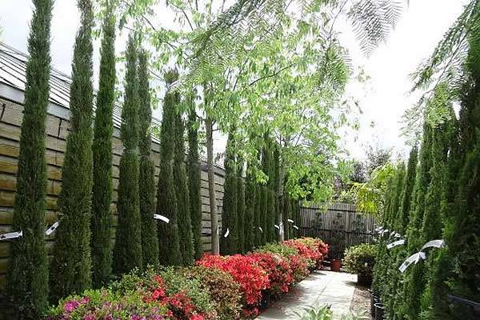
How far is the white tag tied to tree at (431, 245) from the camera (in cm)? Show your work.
Endpoints: (421, 247), (444, 243)
Actual span ≈ 14.1 cm
Span in pixels = √((444 - 421)² + (247 - 243)²) = 23 px
Focal length ≈ 460 px
Depth = focal length × actual span / span in pixels = 460 × 14.1 / 23 = 282.0 cm
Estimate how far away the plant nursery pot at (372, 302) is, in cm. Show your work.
Endpoints: (375, 294), (372, 317)
Actual span ≈ 38.1 cm
Span in pixels = √((375 - 372)² + (317 - 294)²) = 23 px
Depth = focal length × actual span / span in pixels = 460 × 38.1 / 23 = 762.0 cm
